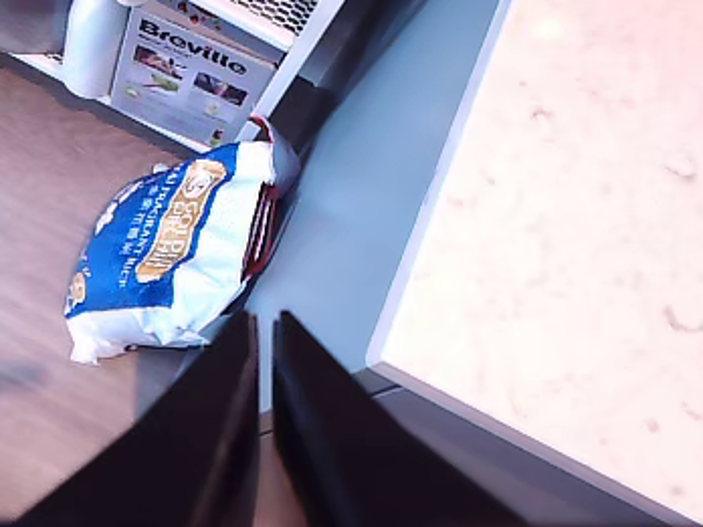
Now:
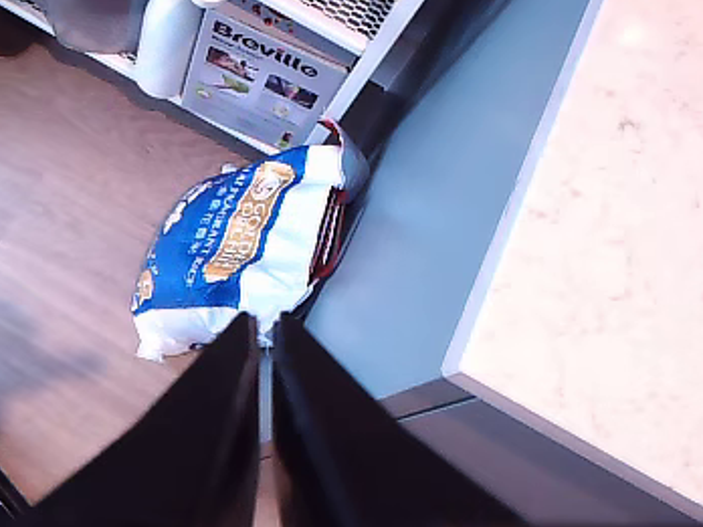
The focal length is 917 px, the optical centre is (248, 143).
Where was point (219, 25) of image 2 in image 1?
[145, 23]
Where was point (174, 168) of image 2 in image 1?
[106, 169]
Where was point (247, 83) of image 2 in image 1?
[176, 81]
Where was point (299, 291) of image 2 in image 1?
[232, 288]
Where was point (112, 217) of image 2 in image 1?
[42, 220]
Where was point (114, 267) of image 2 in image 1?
[45, 271]
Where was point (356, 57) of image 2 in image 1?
[283, 53]
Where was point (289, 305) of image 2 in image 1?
[223, 302]
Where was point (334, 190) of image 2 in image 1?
[265, 186]
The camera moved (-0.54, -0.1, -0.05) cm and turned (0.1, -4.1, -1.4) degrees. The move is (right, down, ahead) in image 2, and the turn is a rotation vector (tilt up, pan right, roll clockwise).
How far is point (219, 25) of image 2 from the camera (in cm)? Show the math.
In image 1: (145, 23)
Lens distortion: small
Corrected for the turn = (145, 23) rotated by (-0.1, 4.1, 1.4) degrees = (214, 24)
Parallax in x = 214 - 219 = -5 px, too small to triangulate
Depth by eye ~ 99.7 cm
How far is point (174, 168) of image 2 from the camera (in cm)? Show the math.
In image 1: (106, 169)
Lens distortion: small
Corrected for the turn = (106, 169) rotated by (-0.1, 4.1, 1.4) degrees = (172, 168)
Parallax in x = 172 - 174 = -2 px, too small to triangulate
Depth by eye ~ 129.9 cm
